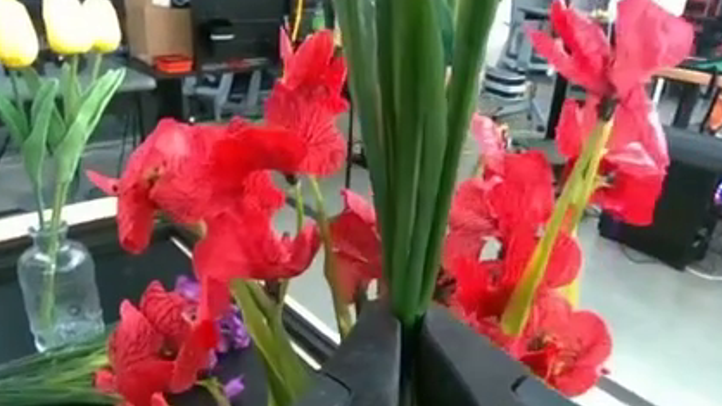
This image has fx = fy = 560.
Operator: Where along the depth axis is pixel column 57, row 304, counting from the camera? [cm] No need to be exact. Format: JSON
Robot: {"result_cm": 52}
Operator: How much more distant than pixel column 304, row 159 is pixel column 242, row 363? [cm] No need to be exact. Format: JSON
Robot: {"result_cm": 41}
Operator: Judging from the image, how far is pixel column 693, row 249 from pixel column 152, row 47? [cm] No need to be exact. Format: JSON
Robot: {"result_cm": 255}
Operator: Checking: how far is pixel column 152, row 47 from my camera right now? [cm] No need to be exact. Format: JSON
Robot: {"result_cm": 224}
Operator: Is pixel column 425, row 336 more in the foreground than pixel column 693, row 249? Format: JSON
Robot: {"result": true}
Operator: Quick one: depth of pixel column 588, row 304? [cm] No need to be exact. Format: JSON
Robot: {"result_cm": 227}
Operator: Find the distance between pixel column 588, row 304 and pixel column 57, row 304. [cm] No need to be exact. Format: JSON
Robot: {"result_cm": 216}
